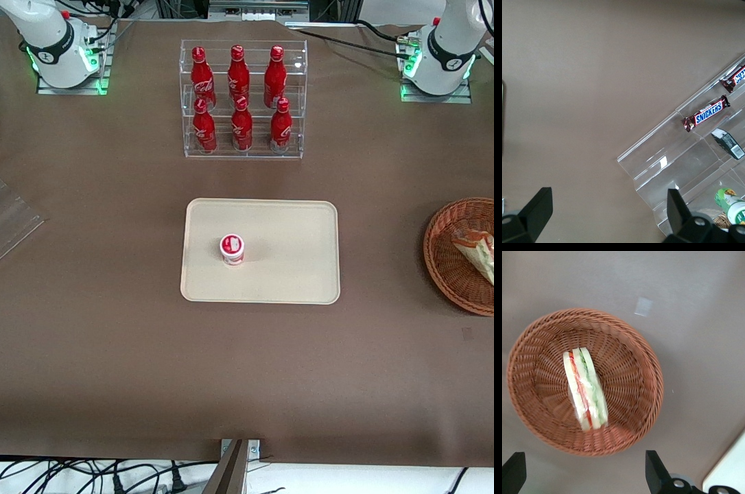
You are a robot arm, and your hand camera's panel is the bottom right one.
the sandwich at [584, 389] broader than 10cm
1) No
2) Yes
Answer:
1)
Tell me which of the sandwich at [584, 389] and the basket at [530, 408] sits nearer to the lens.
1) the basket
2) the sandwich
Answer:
2)
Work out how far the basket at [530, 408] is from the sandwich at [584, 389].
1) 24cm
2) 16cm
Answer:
2)
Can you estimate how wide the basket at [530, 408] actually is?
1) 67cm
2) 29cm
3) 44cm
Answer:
2)
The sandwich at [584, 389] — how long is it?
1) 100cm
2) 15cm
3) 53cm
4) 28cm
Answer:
2)
